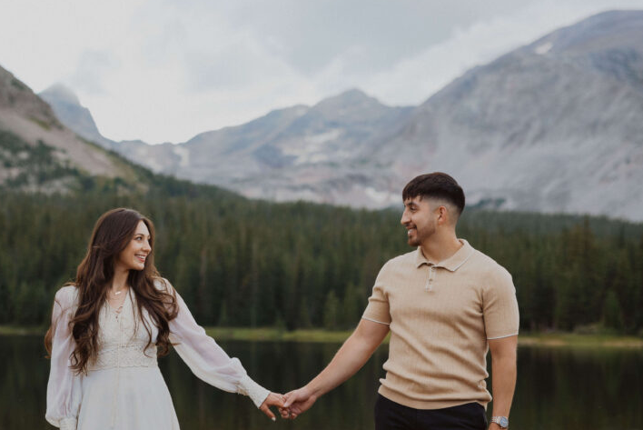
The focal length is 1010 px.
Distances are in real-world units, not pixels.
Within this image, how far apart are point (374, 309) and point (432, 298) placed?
0.70 meters

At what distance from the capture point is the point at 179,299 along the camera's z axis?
300 inches

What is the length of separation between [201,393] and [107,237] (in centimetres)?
3720

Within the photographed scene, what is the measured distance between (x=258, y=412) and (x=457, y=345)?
31.1 m

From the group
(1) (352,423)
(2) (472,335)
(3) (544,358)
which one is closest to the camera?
(2) (472,335)

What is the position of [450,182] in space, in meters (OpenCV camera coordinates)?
(0.90, -0.23, 7.06)

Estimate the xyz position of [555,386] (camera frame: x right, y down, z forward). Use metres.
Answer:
(11.07, 8.14, 48.46)

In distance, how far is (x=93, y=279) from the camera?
7.27 metres

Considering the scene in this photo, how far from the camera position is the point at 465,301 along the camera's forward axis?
22.3 feet

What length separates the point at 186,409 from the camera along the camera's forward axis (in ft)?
119

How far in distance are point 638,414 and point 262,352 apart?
38.8 metres

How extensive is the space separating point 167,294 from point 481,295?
7.63ft

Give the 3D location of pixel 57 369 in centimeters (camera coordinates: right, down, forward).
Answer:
(-192, 113, 727)

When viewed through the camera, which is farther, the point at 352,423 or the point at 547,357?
the point at 547,357

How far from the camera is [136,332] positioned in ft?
23.9

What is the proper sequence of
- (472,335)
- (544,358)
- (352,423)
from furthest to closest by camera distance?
(544,358) > (352,423) > (472,335)

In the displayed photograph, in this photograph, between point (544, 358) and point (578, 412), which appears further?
point (544, 358)

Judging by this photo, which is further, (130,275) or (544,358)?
(544,358)

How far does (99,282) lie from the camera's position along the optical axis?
7.32m

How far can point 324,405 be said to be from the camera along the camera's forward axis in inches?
1589

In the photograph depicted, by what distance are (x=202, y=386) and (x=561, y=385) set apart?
57.0 feet

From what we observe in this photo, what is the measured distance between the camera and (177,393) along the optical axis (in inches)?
1658

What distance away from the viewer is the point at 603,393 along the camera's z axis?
1799 inches
